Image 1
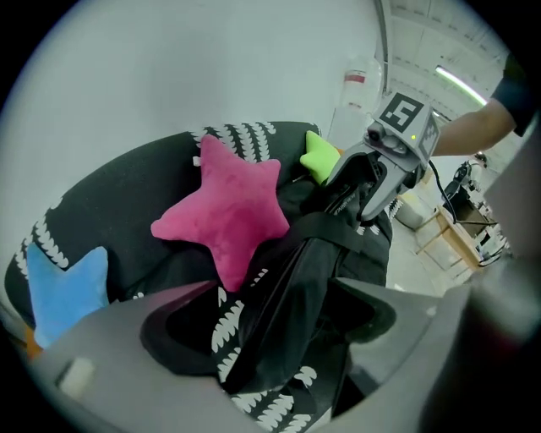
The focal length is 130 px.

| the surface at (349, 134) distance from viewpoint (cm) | 80.7 |
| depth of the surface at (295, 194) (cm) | 53.1 |
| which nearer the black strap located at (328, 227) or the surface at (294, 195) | black strap located at (328, 227) |
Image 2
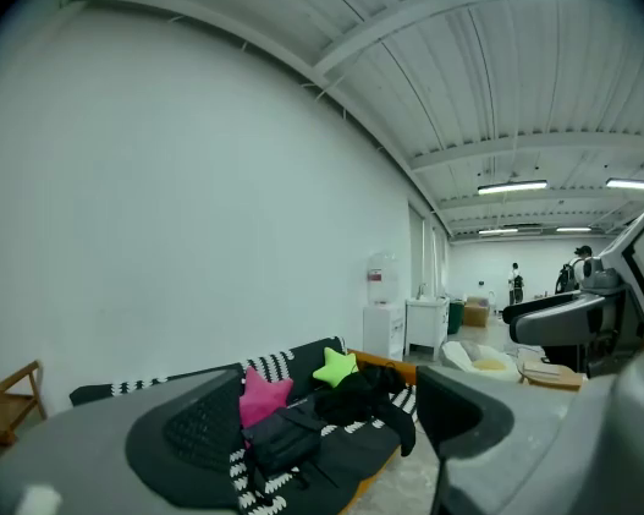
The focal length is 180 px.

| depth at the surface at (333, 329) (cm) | 125.6 |
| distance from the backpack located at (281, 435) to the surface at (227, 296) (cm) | 62.0 |
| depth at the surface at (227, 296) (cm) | 79.9 |
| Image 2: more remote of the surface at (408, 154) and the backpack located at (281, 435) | surface at (408, 154) |
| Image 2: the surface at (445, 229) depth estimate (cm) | 447.7 |
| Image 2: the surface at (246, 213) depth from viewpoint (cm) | 90.8 |
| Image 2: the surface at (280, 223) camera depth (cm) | 104.8 |
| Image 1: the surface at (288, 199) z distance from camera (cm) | 50.5 |
